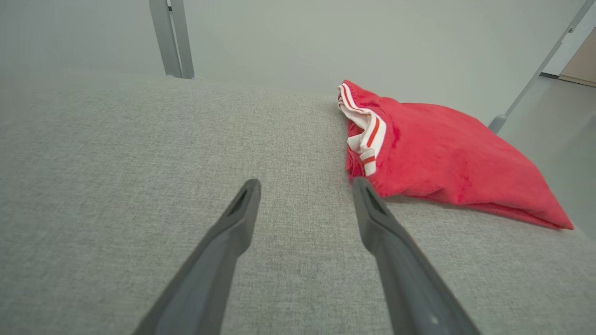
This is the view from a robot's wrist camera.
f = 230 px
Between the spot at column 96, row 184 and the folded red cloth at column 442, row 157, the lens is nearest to the spot at column 96, row 184.
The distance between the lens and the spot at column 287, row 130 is 23.7cm.
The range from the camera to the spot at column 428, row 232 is 16.5cm.
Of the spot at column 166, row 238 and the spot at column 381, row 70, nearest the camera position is the spot at column 166, row 238.
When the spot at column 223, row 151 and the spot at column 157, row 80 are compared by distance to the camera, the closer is the spot at column 223, row 151.
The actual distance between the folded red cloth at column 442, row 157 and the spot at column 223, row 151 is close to 18.3cm.
